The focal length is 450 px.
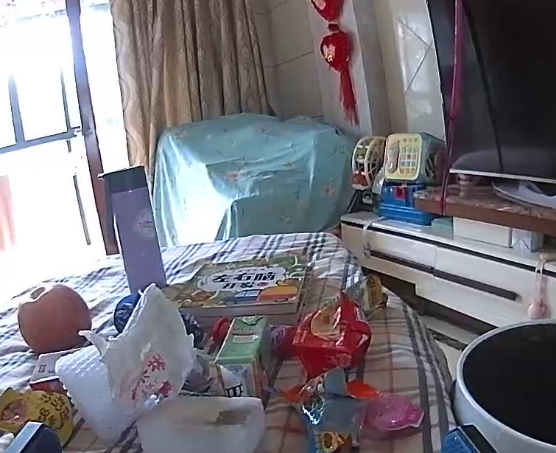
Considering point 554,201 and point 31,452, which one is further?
point 554,201

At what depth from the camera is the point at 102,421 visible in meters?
0.300

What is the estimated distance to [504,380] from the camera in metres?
0.363

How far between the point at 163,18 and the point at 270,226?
5.067 ft

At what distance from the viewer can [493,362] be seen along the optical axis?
35.8 cm

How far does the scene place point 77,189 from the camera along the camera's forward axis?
3.563 meters

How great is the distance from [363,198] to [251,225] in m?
0.528

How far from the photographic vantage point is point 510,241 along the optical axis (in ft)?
4.188

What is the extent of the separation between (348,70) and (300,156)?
52.6cm

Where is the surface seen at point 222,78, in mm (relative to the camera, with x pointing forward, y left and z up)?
(2789, 338, 953)

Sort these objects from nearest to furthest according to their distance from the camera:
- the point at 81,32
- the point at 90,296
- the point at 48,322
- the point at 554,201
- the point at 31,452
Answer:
the point at 31,452
the point at 48,322
the point at 90,296
the point at 554,201
the point at 81,32

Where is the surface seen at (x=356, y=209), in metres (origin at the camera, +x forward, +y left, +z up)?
(2.065, -0.357, 0.080)

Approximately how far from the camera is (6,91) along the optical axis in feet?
11.314

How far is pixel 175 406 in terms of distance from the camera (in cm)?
29.3

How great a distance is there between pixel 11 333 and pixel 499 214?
1.282 m

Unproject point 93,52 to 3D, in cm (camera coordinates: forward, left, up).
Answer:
(253.9, 112.4, 113.1)

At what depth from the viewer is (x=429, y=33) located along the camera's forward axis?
70.39 inches

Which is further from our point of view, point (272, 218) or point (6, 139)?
point (6, 139)

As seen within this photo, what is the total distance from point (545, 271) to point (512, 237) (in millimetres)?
183

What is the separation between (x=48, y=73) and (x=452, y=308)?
380.4 cm

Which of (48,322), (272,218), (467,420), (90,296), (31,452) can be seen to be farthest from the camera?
(272,218)

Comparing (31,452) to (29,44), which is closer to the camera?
(31,452)

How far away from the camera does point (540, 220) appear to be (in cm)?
112.4
